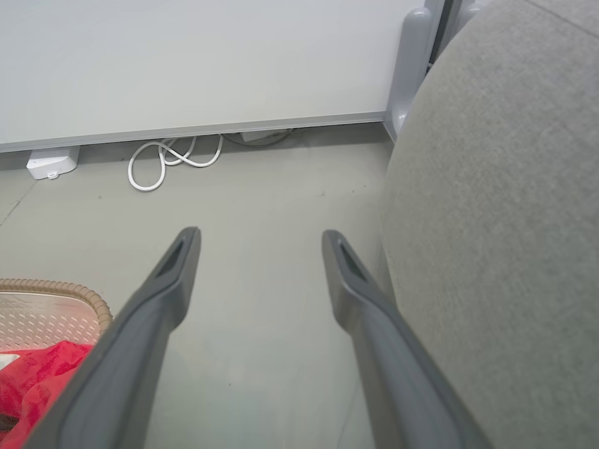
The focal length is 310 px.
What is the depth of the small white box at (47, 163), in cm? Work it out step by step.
Physical span ~ 10.1 cm
Endpoints: (26, 166), (76, 161)
Span in pixels = sqrt((76 - 26)**2 + (166 - 161)**2) = 50 px
Depth = focal length * physical span / span in pixels = 310 * 10.1 / 50 = 62.6 cm
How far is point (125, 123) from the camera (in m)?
0.569
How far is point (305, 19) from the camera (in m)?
0.435
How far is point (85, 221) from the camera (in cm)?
55.0
